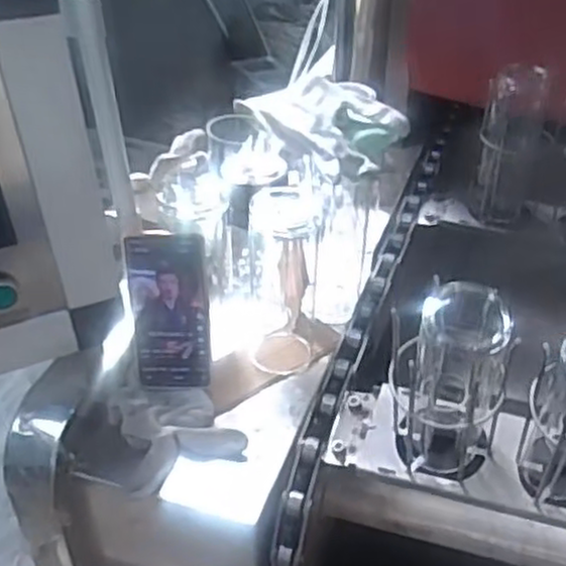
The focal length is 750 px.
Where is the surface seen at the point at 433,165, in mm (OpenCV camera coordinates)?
(230, -177, 1142)

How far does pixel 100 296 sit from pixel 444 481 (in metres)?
0.36

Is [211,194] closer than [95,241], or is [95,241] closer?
[95,241]

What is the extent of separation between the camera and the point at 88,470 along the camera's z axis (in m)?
0.72

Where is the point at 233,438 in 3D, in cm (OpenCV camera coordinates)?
(-4.7, 15.0, 72.4)

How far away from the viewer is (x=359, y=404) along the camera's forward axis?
0.72 metres

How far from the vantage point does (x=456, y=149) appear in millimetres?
1257

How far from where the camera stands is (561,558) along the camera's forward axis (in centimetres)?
72.9

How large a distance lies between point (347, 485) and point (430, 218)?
1.252 ft

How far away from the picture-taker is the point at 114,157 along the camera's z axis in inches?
28.95

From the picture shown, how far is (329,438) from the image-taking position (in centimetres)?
70.4

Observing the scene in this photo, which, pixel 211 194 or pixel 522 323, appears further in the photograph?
pixel 522 323

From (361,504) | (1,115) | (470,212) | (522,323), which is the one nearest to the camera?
(1,115)

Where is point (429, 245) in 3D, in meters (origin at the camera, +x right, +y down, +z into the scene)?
(0.237, -0.060, 1.203)

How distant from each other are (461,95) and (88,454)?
74.5cm

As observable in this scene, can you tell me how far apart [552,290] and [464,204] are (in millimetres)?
249

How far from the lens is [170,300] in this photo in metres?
0.77

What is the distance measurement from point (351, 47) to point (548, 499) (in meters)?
0.72

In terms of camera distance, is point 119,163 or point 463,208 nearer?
point 119,163

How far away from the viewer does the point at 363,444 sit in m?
0.69

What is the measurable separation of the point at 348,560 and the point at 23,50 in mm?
942

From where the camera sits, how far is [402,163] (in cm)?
120.8

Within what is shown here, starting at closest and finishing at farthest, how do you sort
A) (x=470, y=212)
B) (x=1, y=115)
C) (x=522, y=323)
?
(x=1, y=115), (x=470, y=212), (x=522, y=323)
